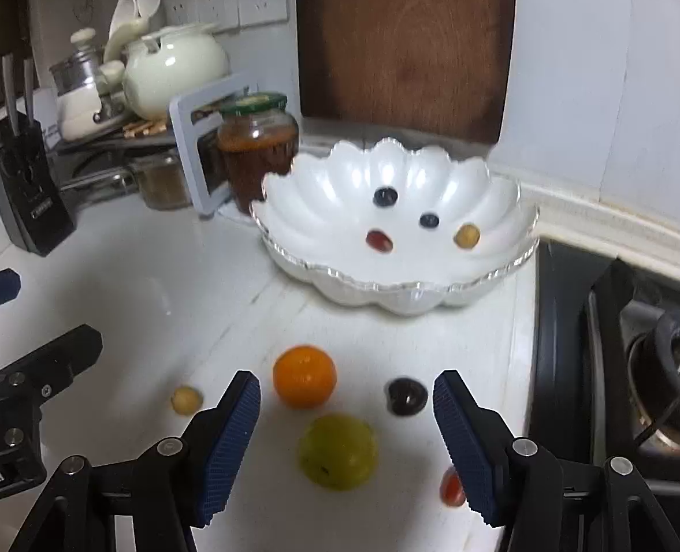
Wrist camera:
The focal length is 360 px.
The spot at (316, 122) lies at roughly 19.6 inches from the camera.
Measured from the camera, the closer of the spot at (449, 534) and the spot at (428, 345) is the spot at (449, 534).
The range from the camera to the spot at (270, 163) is 15.7 inches.
